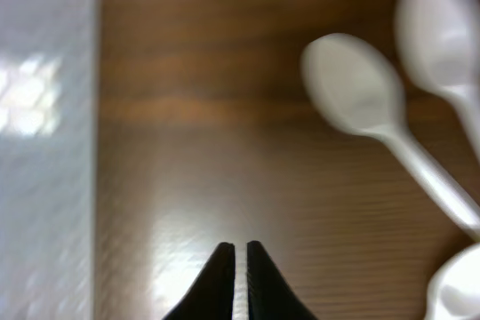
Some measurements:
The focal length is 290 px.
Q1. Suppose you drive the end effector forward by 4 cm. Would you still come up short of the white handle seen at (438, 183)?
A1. yes

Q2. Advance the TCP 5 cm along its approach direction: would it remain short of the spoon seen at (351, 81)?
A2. yes

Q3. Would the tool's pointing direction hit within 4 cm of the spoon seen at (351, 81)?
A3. no

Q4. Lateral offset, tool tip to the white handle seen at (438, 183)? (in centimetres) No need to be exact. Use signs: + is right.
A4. +12

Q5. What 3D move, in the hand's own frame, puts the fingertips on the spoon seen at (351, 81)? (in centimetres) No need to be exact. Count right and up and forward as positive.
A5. +7, +4, +10

